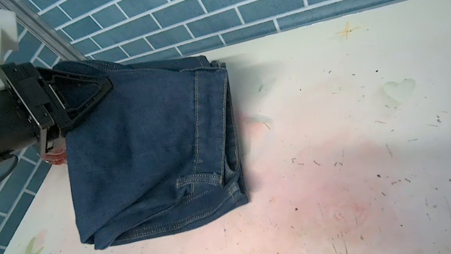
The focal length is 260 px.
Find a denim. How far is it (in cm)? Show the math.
Position in the image: (155, 170)
Endpoints: (67, 157), (235, 130)
Size in pixels = √((235 − 67)² + (157 − 130)²) = 170 px
Actual size ≈ 20.9 cm
Distance from the camera = focal length × actual size / size in pixels = 260 × 20.9 / 170 = 32.0 cm
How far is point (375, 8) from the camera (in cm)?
39.6
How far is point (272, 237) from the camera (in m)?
0.308
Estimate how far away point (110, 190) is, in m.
0.319
